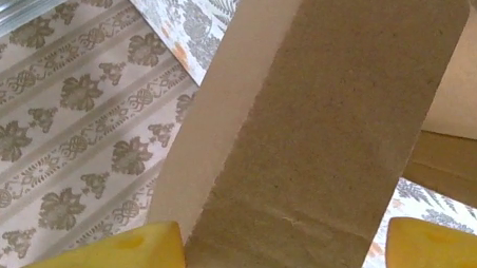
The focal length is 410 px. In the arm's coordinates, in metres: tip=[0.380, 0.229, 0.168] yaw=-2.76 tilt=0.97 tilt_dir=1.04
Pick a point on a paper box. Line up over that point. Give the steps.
Paper box: pixel (430, 21)
Spot straight below the gripper: (408, 123)
Offset right in the picture: about -0.014 m (as if seen from straight overhead; perspective puts the point's pixel right of the landing spot)
Offset up in the picture: about 0.012 m
Picture right, in the arm's axes = (cos(yaw), sin(yaw)) = (cos(-2.76), sin(-2.76)) = (-0.928, -0.372)
Picture up, in the arm's axes = (-sin(yaw), cos(yaw)) = (0.372, -0.928)
Move = offset right * picture right + offset up * picture up = -0.014 * (-0.928, -0.372) + 0.012 * (0.372, -0.928) = (0.017, -0.006) m
New position = tip + move = (0.380, 0.229) + (0.017, -0.006) = (0.397, 0.223) m
Distance to move = sqrt(0.017^2 + (-0.006)^2) = 0.018 m
Lined up before moving (within 0.02 m)? 0.018 < 0.02, so yes
